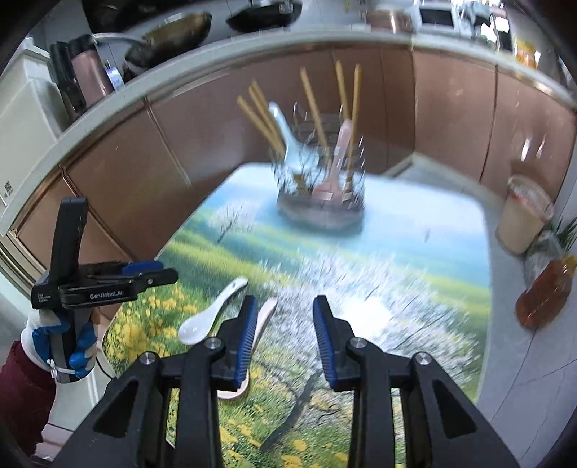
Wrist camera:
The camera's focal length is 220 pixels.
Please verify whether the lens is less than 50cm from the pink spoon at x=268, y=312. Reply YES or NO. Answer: YES
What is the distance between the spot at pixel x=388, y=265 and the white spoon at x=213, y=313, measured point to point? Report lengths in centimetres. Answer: 25.6cm
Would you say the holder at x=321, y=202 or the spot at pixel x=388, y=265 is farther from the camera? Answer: the holder at x=321, y=202
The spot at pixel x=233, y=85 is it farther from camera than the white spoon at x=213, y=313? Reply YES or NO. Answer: YES
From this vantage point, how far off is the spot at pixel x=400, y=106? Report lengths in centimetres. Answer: 80.4cm
